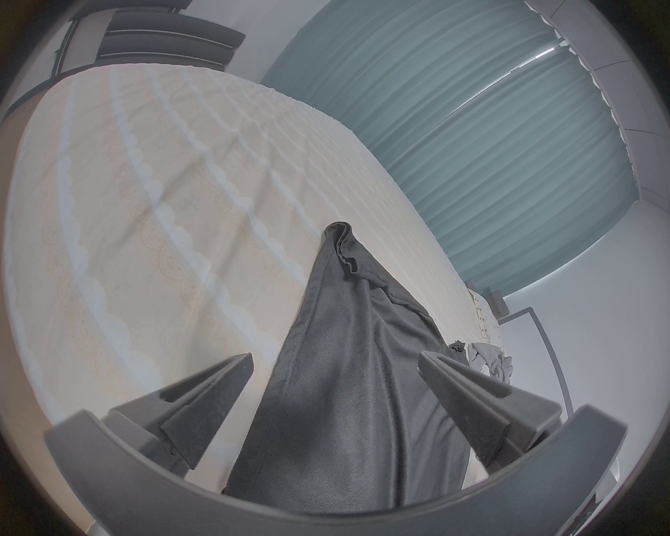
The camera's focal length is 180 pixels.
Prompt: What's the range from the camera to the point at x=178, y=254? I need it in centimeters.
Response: 10.9cm

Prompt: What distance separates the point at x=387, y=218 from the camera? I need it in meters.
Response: 0.493m

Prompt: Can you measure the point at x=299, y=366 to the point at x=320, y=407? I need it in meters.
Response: 0.038m

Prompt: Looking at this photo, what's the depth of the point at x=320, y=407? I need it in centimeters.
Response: 12.2cm

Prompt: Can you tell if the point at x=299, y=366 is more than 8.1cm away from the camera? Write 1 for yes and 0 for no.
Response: 1

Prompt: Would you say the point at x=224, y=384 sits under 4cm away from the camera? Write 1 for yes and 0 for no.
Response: 0

